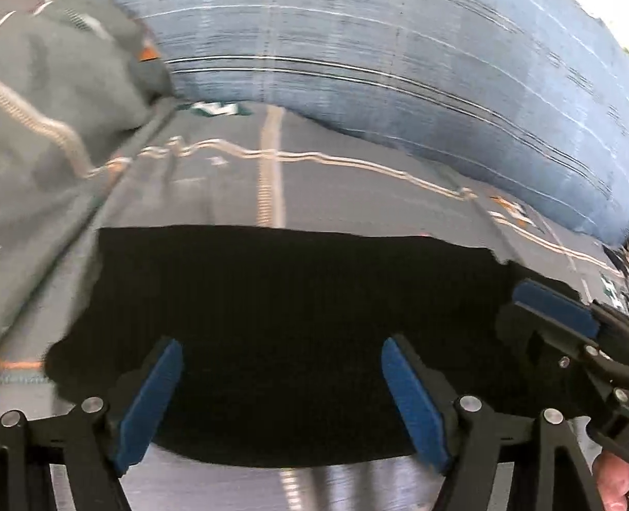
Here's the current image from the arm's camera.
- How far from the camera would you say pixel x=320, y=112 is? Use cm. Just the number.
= 37.9
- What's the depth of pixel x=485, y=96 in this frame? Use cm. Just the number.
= 37.0
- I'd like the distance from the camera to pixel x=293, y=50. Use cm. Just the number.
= 32.4
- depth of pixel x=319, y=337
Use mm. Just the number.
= 166
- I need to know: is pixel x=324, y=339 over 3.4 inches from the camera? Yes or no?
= yes
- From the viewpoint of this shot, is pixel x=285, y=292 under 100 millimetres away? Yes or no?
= no
